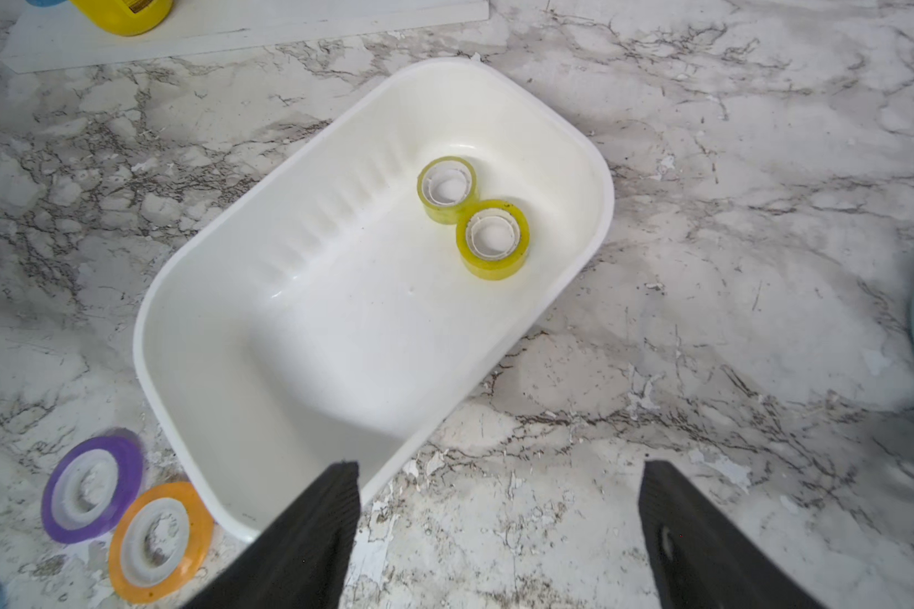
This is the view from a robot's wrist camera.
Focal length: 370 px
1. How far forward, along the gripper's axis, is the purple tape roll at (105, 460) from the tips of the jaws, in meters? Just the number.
0.094
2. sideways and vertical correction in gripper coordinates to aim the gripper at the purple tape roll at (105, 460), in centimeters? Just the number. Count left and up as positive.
(24.1, -11.2)
